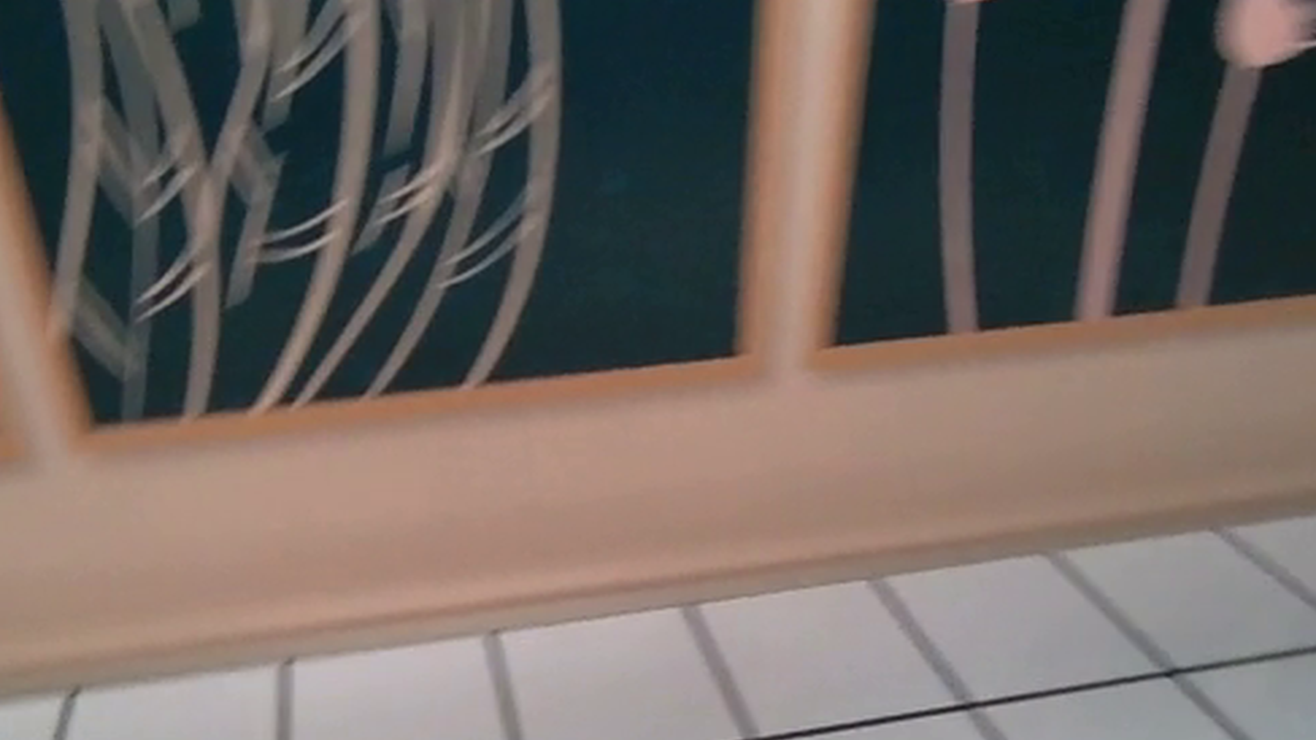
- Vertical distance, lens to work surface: 33.2 cm
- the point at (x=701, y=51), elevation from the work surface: 25.0 cm
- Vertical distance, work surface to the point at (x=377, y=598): 0.0 cm
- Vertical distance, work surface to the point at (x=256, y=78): 25.3 cm
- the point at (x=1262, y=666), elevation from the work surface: 0.0 cm
